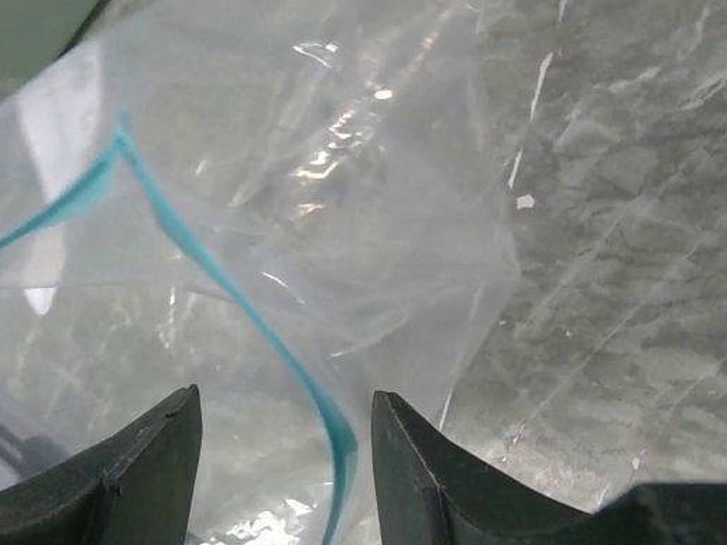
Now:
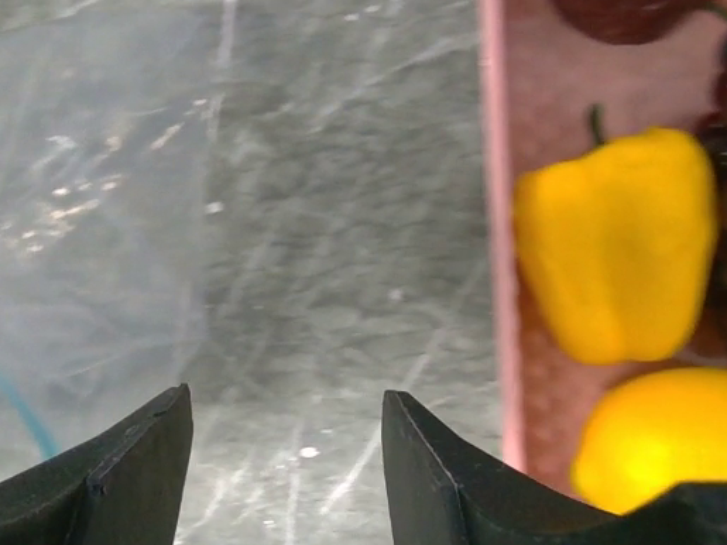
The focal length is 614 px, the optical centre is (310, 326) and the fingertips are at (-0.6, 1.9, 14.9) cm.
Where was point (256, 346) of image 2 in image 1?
[558, 381]
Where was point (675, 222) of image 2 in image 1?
out of view
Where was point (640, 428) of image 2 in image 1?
out of view
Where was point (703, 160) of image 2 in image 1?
out of view
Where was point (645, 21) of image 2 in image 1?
out of view
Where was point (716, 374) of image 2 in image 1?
out of view
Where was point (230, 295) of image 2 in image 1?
[532, 313]
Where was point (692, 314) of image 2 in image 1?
out of view
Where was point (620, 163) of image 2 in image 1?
out of view
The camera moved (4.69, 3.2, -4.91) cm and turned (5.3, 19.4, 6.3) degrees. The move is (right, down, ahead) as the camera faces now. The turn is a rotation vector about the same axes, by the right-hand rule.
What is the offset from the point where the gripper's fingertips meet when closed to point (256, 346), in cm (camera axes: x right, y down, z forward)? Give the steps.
Match in image 1: (558, 381)
Lens distortion: small
Without the rotation = (558, 381) rotated by (-5.3, -19.4, -6.3) degrees = (347, 418)
Shift in x = 347 - 256 = 91 px
Pixels from centre = 347 - 310 = 37 px
Depth = (focal length × move right - pixels from centre × move ahead) / shift = (614 × 4.69 - 37 × (-4.91)) / 91 = (2879.66 - (-181.67)) / 91 = 3061.33 / 91 = 33.6 cm
Right of the camera = (x - centre x) × depth / focal length = (256 - 310) × 33.6 / 614 = -3.0 cm
Down from the camera = (y - centre y) × depth / focal length = (346 - 326) × 33.6 / 614 = 1.1 cm
From the fingertips = (right, down, depth) - fingertips = (-3.0, 1.1, 33.6) - (-0.6, 1.9, 14.9) = (-2.4, -0.8, 18.7) cm
Between the fingers? no
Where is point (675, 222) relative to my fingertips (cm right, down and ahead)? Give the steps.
Match in image 1: out of view, so can't triangulate
Depth by eye ≈ 21.4 cm
Right of the camera ≈ 12.9 cm
Down from the camera ≈ -3.7 cm
From the fingertips = (right, down, depth) - fingertips = (12.9, -3.7, 21.4) - (-0.6, 1.9, 14.9) = (13.5, -5.6, 6.5) cm
Between the fingers? no
